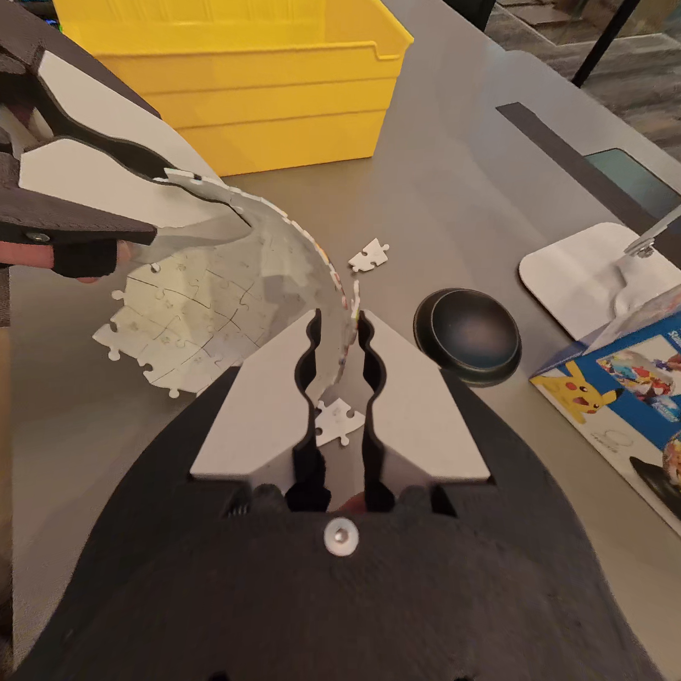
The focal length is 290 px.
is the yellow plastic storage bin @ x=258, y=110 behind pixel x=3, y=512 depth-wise Yes
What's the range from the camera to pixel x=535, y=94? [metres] 0.432
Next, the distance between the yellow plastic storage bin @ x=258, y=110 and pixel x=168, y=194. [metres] 0.174
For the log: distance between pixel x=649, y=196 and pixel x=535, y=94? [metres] 0.229
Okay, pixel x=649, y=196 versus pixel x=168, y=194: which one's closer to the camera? pixel x=168, y=194
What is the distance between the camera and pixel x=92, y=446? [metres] 0.178
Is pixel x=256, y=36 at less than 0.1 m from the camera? No
